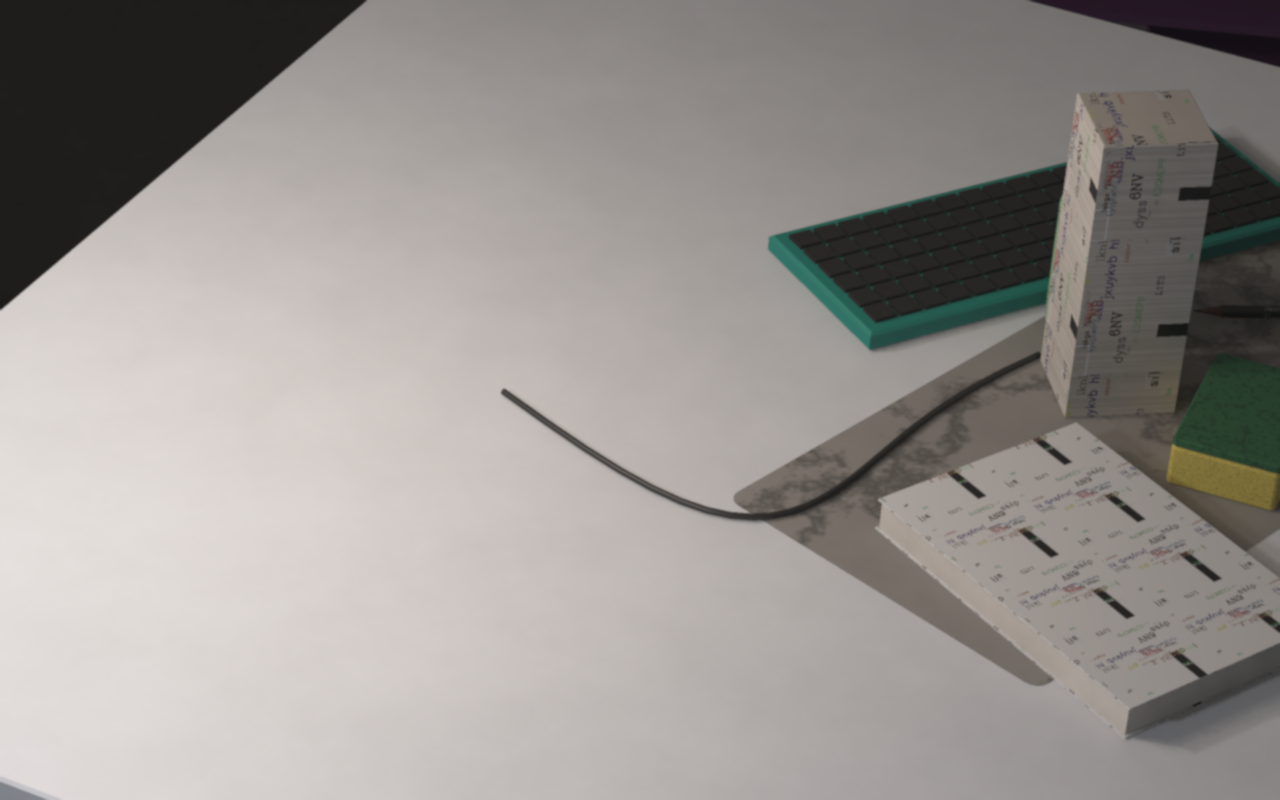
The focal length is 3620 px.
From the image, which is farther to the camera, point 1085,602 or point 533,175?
point 533,175

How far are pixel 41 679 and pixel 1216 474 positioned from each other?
714 millimetres

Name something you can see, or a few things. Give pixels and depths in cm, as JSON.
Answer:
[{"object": "keyboard", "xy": [983, 249], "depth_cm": 239.0}]

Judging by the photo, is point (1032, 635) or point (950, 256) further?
point (950, 256)

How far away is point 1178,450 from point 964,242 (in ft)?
0.880

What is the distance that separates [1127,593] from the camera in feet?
6.836

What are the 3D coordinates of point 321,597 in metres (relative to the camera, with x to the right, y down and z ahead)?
(-0.183, 0.113, 2.079)

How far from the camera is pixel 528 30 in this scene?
263.8 cm

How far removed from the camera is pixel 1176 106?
2.195 metres

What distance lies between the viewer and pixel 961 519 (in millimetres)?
2134

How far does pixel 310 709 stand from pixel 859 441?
1.380ft

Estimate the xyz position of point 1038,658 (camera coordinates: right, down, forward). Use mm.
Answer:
(227, 147, 2060)

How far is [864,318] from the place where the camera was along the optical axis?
2.320 metres

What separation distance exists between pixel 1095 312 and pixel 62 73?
2.385m

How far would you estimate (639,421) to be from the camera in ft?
7.345

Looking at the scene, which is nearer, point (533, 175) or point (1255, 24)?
point (533, 175)

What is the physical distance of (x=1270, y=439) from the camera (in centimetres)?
219.6

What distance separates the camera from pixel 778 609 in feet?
6.861
